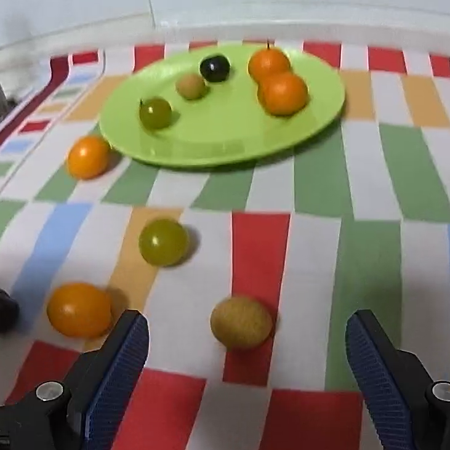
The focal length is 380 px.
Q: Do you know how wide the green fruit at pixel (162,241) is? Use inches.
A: 1in
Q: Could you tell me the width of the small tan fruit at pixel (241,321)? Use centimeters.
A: I'd say 3cm.
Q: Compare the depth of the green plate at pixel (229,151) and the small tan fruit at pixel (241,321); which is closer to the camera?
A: The small tan fruit is nearer the lens.
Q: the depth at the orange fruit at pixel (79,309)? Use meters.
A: Looks like 0.17m.
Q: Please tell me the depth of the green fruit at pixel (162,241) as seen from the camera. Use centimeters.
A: I'd say 20cm.
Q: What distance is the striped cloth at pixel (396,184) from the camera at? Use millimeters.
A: About 247mm.
